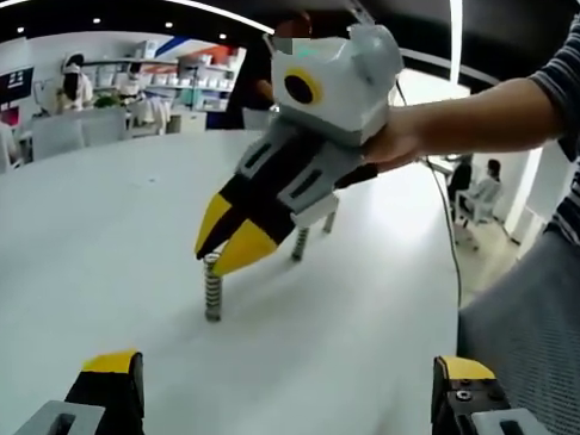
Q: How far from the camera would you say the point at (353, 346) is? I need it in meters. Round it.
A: Somewhere near 0.20 meters.
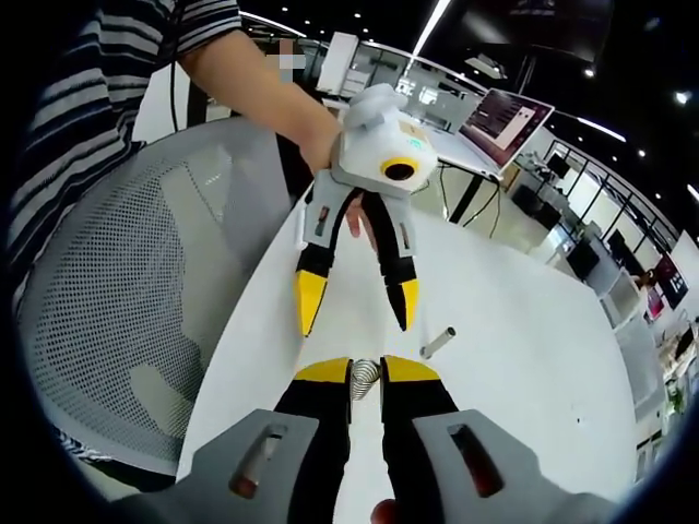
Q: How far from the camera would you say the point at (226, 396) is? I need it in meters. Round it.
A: Somewhere near 0.16 meters.
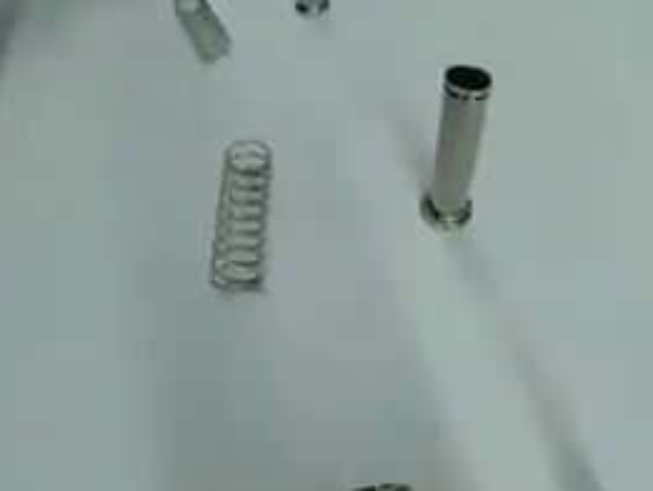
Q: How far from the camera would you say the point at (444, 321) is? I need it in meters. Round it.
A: Somewhere near 0.15 meters.
